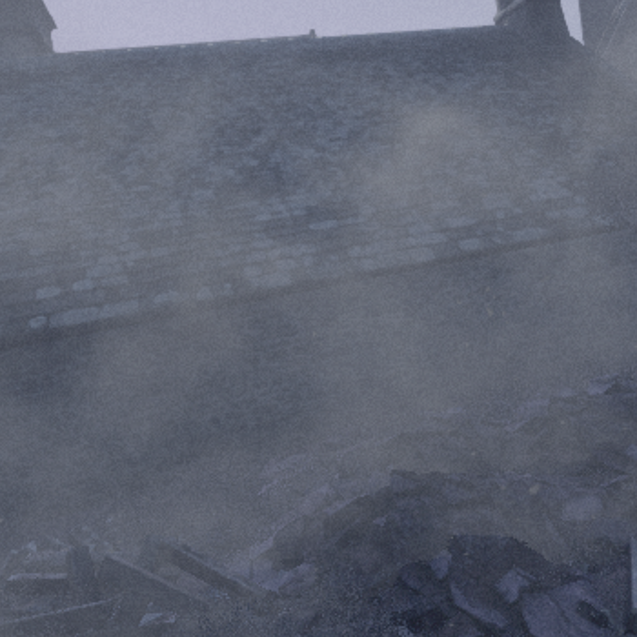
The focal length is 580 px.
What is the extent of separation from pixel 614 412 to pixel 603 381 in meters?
2.56

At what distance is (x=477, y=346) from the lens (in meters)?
11.0

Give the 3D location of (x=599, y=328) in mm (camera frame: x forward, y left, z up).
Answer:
(11523, -5788, -168)

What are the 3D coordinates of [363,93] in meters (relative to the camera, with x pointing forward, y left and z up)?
(13.99, -1.15, 5.70)

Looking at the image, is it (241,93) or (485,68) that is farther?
(485,68)

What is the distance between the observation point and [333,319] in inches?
409

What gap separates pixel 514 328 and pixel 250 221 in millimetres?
5478

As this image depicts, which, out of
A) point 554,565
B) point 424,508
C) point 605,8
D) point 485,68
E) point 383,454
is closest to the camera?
point 554,565

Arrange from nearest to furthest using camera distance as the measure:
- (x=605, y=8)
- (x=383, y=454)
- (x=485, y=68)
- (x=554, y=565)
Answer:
(x=554, y=565)
(x=383, y=454)
(x=485, y=68)
(x=605, y=8)

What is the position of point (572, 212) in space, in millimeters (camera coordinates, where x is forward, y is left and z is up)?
(11331, -5249, 2214)

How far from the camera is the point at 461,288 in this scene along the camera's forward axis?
35.5 feet

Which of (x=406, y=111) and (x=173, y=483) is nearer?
(x=173, y=483)

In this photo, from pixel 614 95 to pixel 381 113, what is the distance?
663 cm

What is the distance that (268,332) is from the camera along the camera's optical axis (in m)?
10.2

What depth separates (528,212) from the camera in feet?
37.1

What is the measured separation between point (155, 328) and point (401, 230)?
4.69 metres

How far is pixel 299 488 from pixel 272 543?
119 centimetres

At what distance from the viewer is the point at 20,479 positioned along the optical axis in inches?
384

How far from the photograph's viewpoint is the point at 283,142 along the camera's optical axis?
12572mm

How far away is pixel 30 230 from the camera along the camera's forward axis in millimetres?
10719

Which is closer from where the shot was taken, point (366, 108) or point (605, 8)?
point (366, 108)

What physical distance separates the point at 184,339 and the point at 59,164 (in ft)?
16.4

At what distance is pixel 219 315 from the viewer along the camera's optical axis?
9999mm
